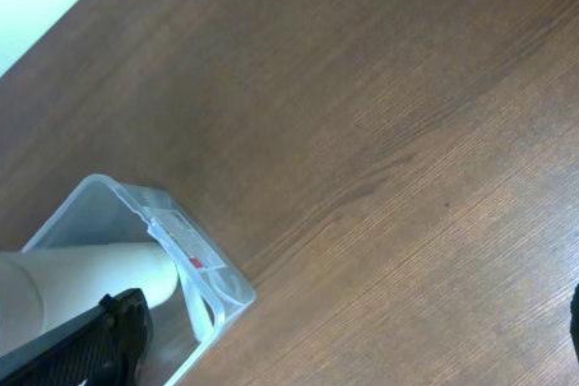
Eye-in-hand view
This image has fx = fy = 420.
Question: remaining fingertip advance to the container at (114, 212)? Reply in plain English.
Answer: Roughly 28.8 centimetres ahead of the tips.

Question: Which way is the container at (114, 212) from the gripper, left or right? Reply in plain English.
Answer: It's left for the container at (114, 212).

